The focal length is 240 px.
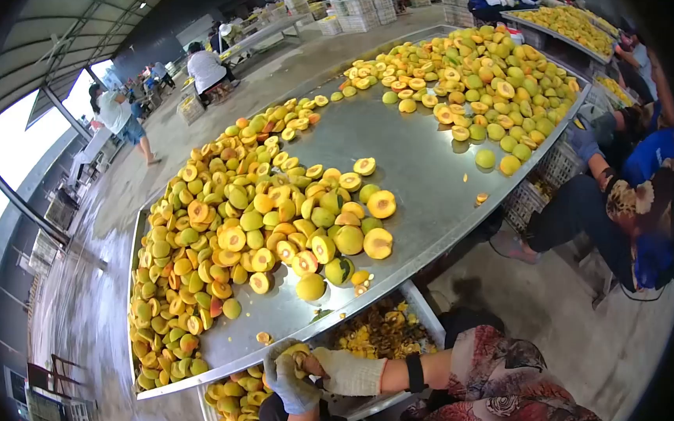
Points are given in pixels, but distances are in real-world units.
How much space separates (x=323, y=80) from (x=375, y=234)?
97.1cm

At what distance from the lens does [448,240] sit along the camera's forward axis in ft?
1.460

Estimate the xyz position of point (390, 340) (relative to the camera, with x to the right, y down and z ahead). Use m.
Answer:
(0.179, 0.422, 0.690)

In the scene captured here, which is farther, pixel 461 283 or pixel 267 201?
pixel 461 283

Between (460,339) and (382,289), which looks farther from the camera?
(382,289)

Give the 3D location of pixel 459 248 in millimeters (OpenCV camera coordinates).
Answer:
(446, 136, 786)

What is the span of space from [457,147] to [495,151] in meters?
0.120

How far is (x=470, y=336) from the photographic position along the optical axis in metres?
0.291

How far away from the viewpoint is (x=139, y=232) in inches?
38.75

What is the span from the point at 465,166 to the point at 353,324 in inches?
24.80

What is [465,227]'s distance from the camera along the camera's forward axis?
446mm

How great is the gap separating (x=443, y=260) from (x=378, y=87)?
760mm

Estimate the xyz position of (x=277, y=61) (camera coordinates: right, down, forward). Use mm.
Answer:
(-849, -2208, 2996)

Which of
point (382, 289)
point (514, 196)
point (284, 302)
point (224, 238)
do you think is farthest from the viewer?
point (514, 196)

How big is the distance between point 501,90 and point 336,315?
85.6cm

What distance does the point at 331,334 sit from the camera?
2.576 feet

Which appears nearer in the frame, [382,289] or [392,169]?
[382,289]

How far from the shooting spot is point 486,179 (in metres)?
0.536

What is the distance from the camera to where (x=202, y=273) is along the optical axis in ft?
1.866

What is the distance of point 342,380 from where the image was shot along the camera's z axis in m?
0.289

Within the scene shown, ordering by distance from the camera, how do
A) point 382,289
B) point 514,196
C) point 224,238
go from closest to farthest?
point 382,289, point 224,238, point 514,196

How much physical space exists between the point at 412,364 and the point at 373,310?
0.520 meters

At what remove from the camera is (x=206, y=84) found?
2548 millimetres
